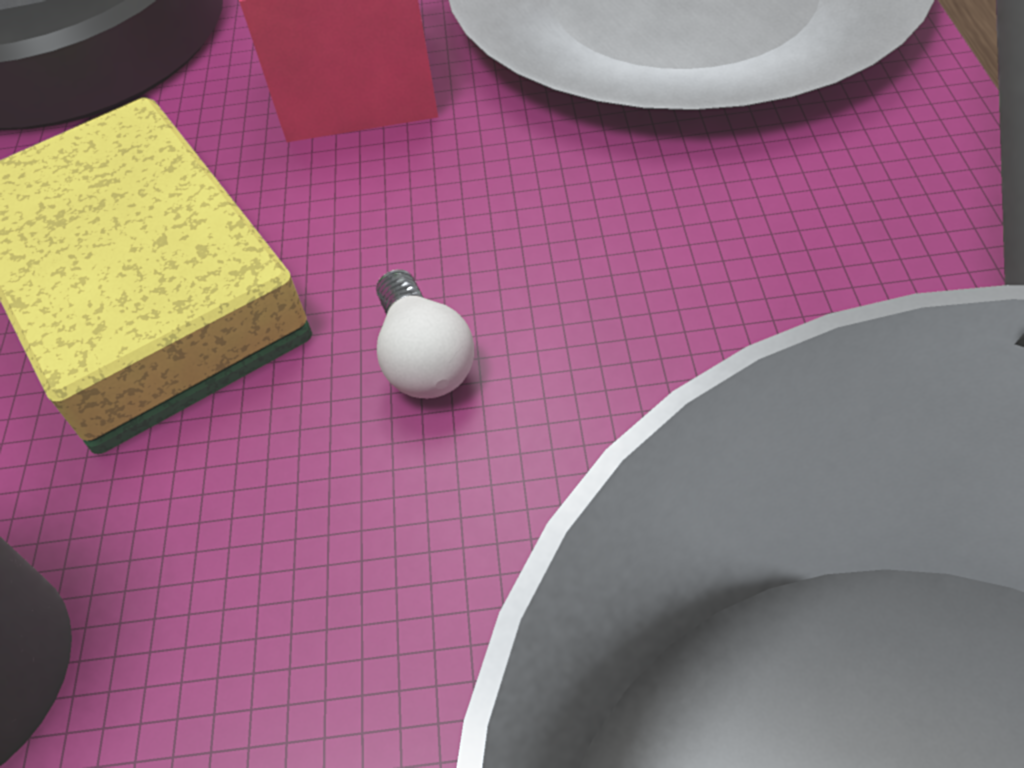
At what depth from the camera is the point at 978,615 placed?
0.706 feet

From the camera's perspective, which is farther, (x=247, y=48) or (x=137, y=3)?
(x=247, y=48)

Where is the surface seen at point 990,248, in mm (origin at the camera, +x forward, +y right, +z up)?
(286, 143, 40)

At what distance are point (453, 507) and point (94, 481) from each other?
100 millimetres

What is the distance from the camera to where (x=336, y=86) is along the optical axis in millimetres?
329

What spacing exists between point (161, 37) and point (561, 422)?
0.224m

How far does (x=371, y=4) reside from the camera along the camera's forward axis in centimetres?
30.8

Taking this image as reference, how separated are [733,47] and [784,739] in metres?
0.247

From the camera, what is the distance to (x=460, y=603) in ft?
0.760

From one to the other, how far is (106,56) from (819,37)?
0.256m

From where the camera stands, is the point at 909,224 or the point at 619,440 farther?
the point at 909,224

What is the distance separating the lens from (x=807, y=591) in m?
0.222

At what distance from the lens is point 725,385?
0.490 ft

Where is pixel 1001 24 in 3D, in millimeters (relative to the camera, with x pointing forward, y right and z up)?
(192, 98, 72)

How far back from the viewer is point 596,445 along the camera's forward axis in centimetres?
25.6

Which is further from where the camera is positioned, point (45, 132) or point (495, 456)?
point (45, 132)

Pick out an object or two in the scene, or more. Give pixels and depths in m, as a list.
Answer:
- sponge (135, 275): 0.269 m

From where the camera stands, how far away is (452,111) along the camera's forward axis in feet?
1.138
